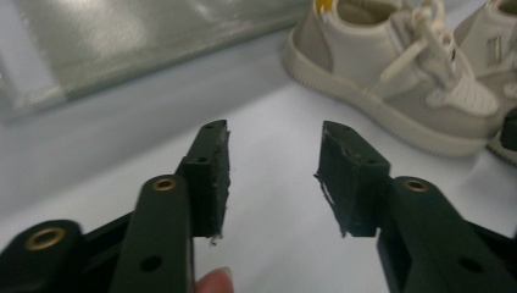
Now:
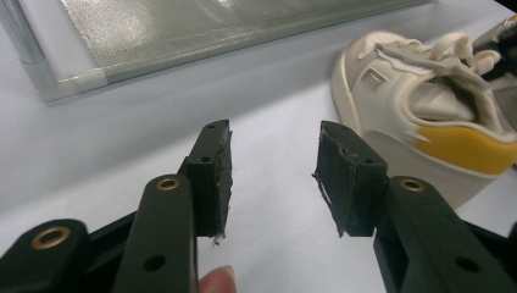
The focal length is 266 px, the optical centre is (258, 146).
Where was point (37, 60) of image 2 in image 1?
out of view
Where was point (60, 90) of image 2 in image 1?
[17, 111]
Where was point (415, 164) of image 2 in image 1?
hidden
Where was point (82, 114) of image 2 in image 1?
[41, 132]
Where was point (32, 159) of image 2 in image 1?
out of view
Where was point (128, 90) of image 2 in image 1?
[90, 105]
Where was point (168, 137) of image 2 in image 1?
[129, 150]
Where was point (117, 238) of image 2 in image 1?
on the gripper
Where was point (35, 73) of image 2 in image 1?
out of view
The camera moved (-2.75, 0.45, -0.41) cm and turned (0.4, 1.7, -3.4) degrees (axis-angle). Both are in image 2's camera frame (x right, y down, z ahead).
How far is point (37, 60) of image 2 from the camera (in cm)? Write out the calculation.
In image 1: out of view, so can't triangulate
Depth ≈ 13.4 cm
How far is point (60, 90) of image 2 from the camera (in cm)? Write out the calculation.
In image 1: (17, 111)
Lens distortion: small
Corrected for the turn = (17, 111) rotated by (-0.4, -1.7, 3.4) degrees = (5, 97)
Parallax in x = 5 - 60 = -55 px
Pixels from centre = 5 - 258 = -253 px
Depth = (focal length * move right - pixels from centre * move ahead) / parallax = (266 * (-2.75) - (-253) * (-0.41)) / (-55) = (-731.5 - 103.73) / (-55) = -835.23 / (-55) = 15.2 cm
